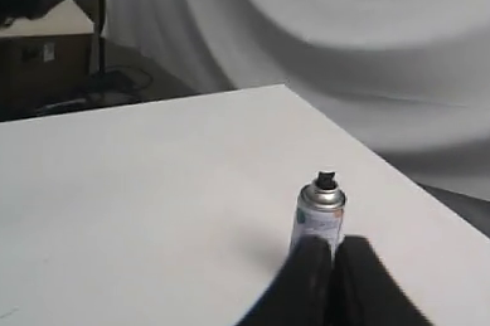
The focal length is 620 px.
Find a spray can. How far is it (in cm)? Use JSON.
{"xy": [320, 202], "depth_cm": 71.0}
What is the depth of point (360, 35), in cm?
138.9
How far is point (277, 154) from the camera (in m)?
1.050
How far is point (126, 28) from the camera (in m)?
2.493
